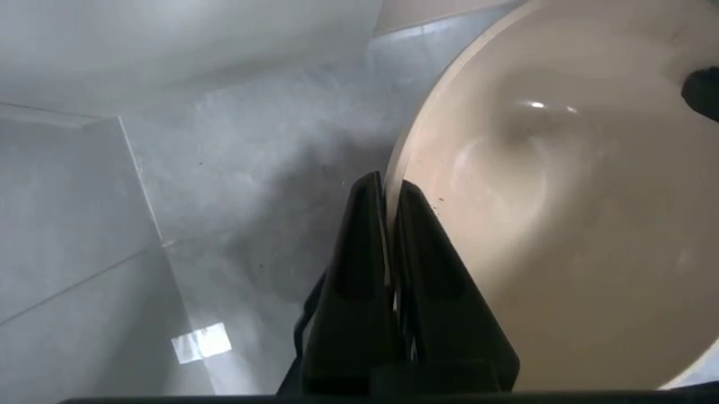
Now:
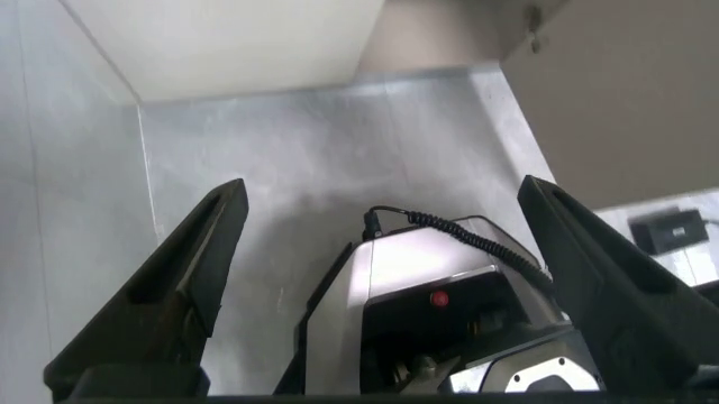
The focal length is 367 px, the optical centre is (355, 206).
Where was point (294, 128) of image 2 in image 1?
[304, 108]
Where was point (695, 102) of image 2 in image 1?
out of view
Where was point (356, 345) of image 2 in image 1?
out of view
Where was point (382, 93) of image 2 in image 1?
[420, 43]
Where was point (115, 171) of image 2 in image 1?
[85, 221]
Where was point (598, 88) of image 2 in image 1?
out of view
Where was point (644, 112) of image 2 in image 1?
out of view
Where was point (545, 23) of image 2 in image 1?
out of view
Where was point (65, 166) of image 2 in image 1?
out of view
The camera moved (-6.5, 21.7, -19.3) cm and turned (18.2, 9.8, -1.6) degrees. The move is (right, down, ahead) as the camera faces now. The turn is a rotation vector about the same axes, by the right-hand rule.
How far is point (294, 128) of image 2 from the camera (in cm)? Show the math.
Match in image 1: (304, 108)
Lens distortion: small
With the camera's turn undone = (304, 108) rotated by (-18.2, -9.8, 1.6) degrees = (241, 223)
Disparity in y = 223 - 128 = 95 px
Pixels from centre = 223 - 206 = 17 px
Depth = (focal length * move down - pixels from centre * move ahead) / disparity = (367 * 21.7 - 17 * (-19.3)) / 95 = (7963.9 - (-328.1)) / 95 = 8292 / 95 = 87.3 cm
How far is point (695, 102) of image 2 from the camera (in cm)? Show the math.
Match in image 1: out of view, so can't triangulate
Depth by eye: about 57.0 cm
